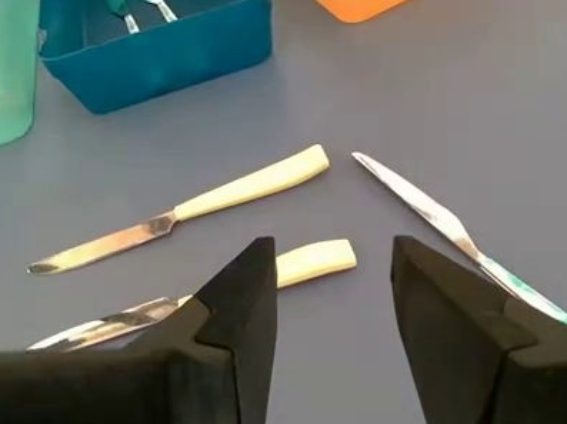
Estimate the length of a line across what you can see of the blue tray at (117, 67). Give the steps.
True span ≈ 18.9 cm
Edge pixels: (40, 22), (270, 22)
Span in pixels = 270 − 40 = 230 px
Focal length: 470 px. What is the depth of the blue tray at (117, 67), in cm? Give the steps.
Distance from the camera = focal length × true span / span in pixels = 470 × 18.9 / 230 = 38.6 cm
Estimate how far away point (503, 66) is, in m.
0.361
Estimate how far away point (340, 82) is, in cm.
37.6
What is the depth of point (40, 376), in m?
0.035
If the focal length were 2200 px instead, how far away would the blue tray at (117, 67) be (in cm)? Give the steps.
Distance from the camera = focal length × true span / span in pixels = 2200 × 18.9 / 230 = 180.8 cm
